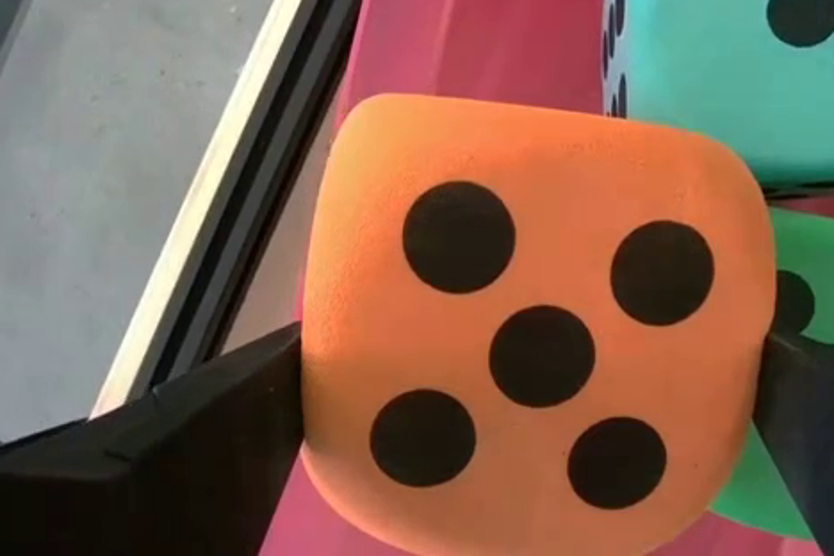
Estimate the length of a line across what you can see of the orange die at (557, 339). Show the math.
Physical span: about 7.4 cm
Opposite edges: (306, 311), (757, 362)
Span in the image = sqrt((757 - 306)^2 + (362 - 311)^2) = 454 px
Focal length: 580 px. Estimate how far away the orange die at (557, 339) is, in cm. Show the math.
Distance from the camera = focal length * physical span / span in the image = 580 * 7.4 / 454 = 9.5 cm
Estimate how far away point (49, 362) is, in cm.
113.0
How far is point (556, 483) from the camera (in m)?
0.094
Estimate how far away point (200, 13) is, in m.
1.134
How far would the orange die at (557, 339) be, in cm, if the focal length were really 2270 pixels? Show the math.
Distance from the camera = focal length * physical span / span in the image = 2270 * 7.4 / 454 = 37.0 cm
